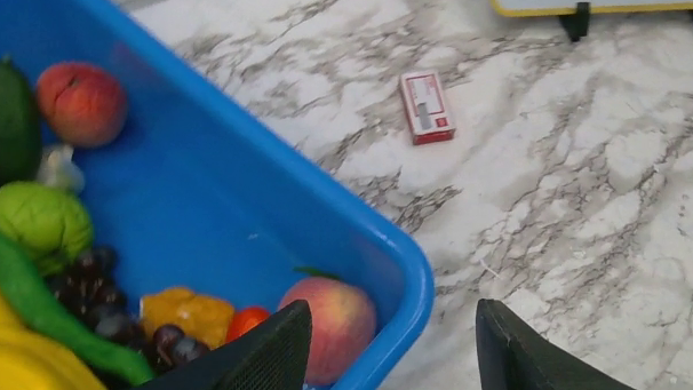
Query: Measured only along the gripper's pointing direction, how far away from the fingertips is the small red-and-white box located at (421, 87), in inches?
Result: 12.8 inches
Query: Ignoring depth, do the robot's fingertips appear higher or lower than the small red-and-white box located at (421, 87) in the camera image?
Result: Lower
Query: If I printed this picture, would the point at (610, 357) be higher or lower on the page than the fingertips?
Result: Lower
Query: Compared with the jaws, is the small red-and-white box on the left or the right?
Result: Right
